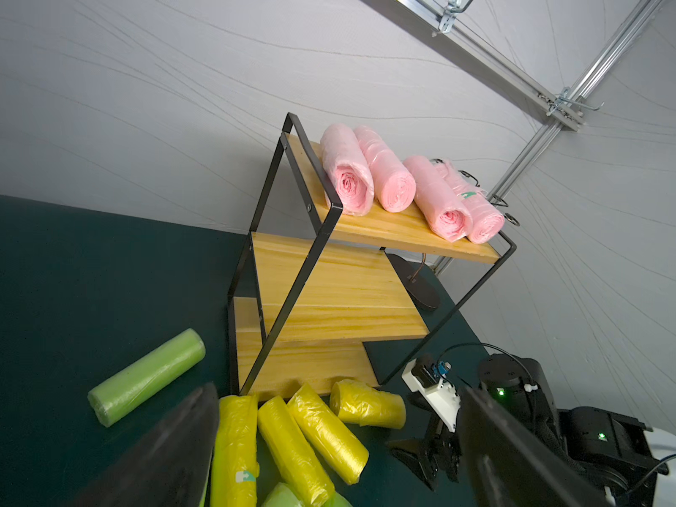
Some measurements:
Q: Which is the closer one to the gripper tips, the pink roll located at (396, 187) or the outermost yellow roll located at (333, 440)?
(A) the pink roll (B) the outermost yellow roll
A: A
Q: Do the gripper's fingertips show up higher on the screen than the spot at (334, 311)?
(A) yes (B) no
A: B
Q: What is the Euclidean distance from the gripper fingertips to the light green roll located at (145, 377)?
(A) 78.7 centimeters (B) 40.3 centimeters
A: B
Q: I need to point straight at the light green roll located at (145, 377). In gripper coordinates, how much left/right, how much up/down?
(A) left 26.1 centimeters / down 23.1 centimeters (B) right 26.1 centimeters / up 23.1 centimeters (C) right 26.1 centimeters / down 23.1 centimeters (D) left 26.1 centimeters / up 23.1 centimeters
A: A
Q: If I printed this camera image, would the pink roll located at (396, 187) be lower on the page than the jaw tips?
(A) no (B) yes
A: A
